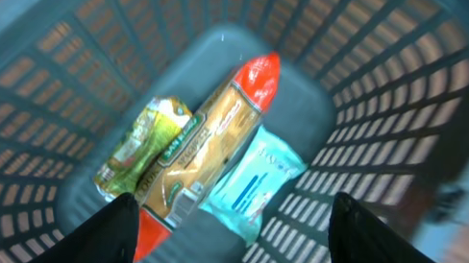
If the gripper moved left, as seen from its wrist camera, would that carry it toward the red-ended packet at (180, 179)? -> yes
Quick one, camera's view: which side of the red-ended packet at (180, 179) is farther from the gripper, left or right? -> left
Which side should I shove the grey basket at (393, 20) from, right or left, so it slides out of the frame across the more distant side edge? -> right
